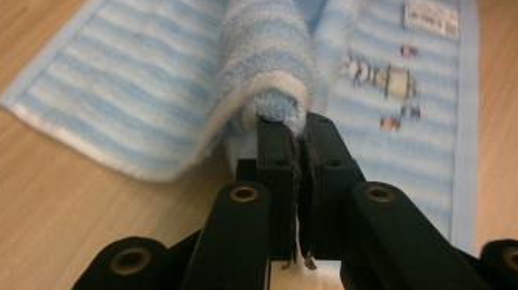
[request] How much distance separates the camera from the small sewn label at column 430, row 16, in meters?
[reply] 0.250 meters
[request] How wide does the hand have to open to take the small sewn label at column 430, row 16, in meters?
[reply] 0.041 meters
